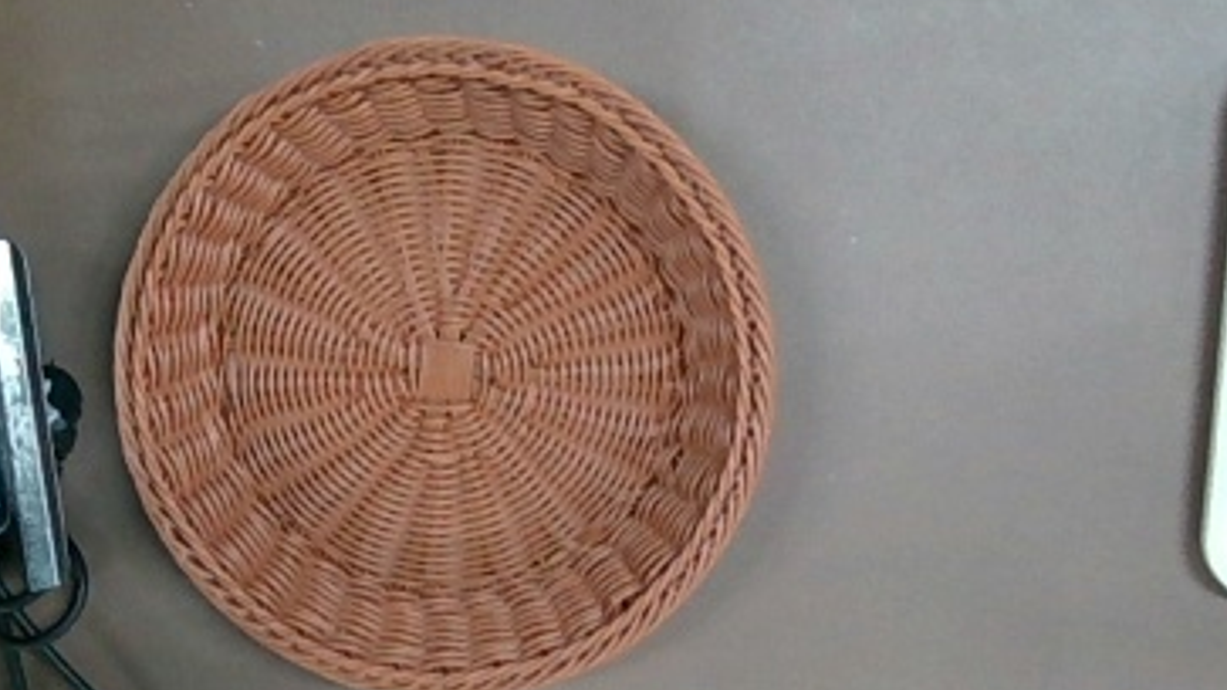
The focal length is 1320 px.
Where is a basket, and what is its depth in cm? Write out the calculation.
Pixel: (444, 319)
Edges: (116, 368), (772, 368)
Size in pixels = 772 − 116 = 656 px
True size ≈ 28.9 cm
Depth = focal length × true size ÷ size in pixels = 1320 × 28.9 ÷ 656 = 58.2 cm
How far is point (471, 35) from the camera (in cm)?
60.1
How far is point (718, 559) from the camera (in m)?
0.649
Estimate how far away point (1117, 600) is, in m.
0.649
